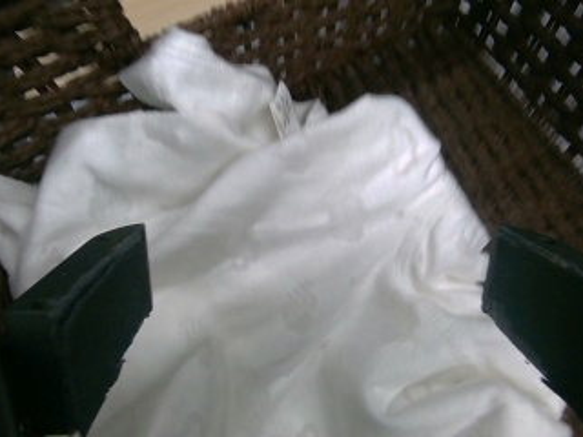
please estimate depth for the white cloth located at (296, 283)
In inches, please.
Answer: Around 5.7 in.
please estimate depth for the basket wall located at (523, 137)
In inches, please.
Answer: Around 8.0 in.
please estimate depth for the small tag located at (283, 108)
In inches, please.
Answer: Around 6.2 in.
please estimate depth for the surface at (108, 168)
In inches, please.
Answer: Around 5.3 in.
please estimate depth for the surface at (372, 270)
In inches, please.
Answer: Around 5.7 in.
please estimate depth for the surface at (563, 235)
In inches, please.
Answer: Around 7.3 in.
